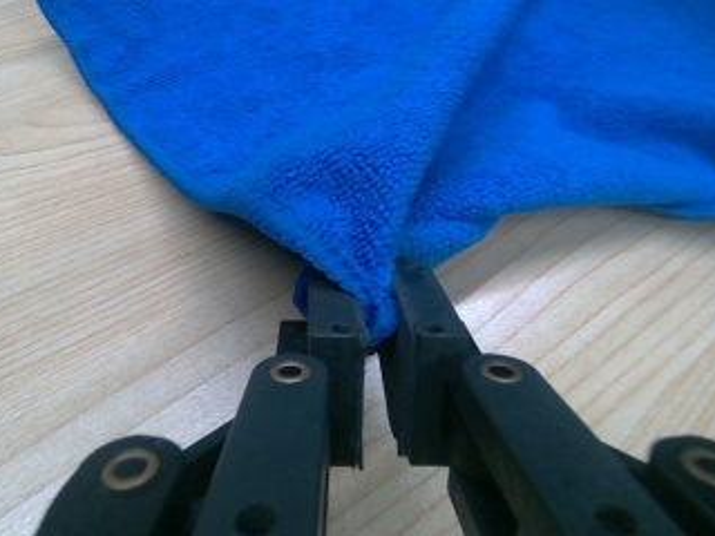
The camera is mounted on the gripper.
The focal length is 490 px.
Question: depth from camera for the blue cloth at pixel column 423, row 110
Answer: About 12.3 cm.

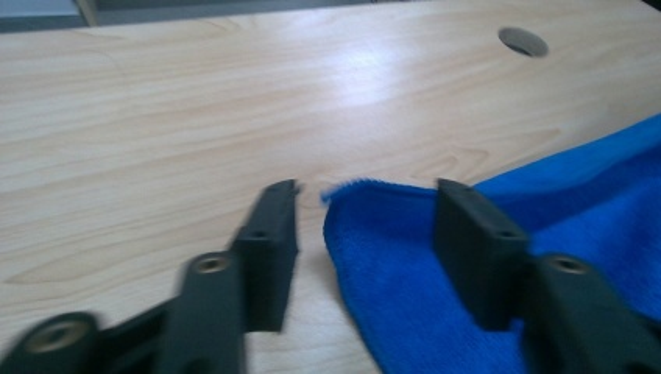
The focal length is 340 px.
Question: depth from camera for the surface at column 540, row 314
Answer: About 6.4 cm.

